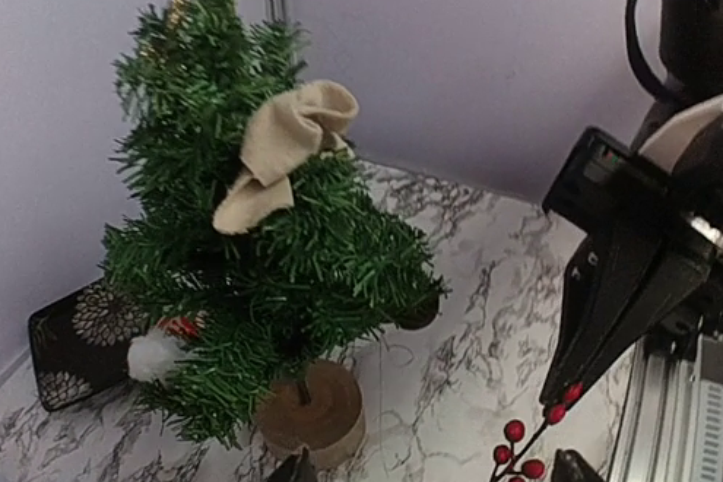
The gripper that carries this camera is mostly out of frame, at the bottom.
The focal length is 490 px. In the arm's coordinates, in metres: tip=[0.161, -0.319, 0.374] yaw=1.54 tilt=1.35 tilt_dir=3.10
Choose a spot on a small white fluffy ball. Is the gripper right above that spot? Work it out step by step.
Small white fluffy ball: at (146, 357)
Spot straight below the gripper: below the picture
Gap right in the picture: about -0.191 m
Gap up in the picture: about 0.136 m
Picture right, in the arm's axes = (cos(yaw), sin(yaw)) = (cos(1.54), sin(1.54)) = (0.031, 1.000)
Picture up, in the arm's axes = (-sin(yaw), cos(yaw)) = (-1.000, 0.031)
Move = gap right * picture right + gap up * picture up = -0.191 * (0.031, 1.000) + 0.136 * (-1.000, 0.031) = (-0.142, -0.187) m
Goal = tip + move = (0.161, -0.319) + (-0.142, -0.187) = (0.019, -0.506) m
Length of the move = sqrt((-0.142)^2 + (-0.187)^2) = 0.235 m
Lined up (within 0.02 m)? 0.235 >= 0.02, so no
